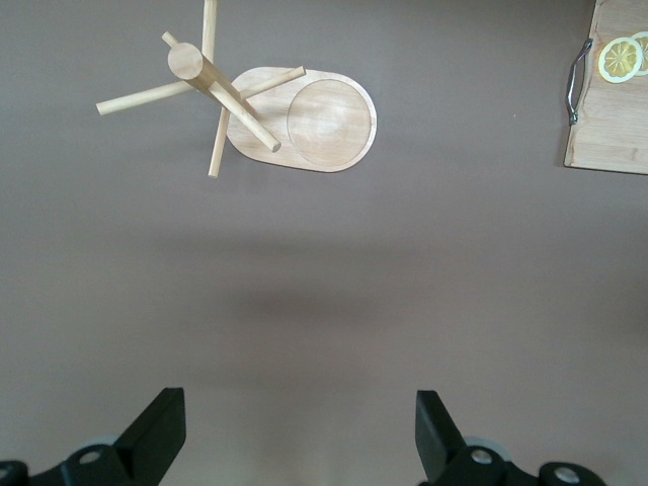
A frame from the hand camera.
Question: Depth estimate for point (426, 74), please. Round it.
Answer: The camera is separated from point (426, 74) by 55 centimetres.

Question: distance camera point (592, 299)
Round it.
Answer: The depth of point (592, 299) is 64 centimetres.

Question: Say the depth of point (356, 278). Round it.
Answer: Measured from the camera, point (356, 278) is 61 centimetres away.

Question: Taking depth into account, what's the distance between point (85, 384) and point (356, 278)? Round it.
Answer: From point (85, 384) to point (356, 278) it is 47 centimetres.

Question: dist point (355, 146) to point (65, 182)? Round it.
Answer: The straight-line distance between point (355, 146) and point (65, 182) is 42 centimetres.

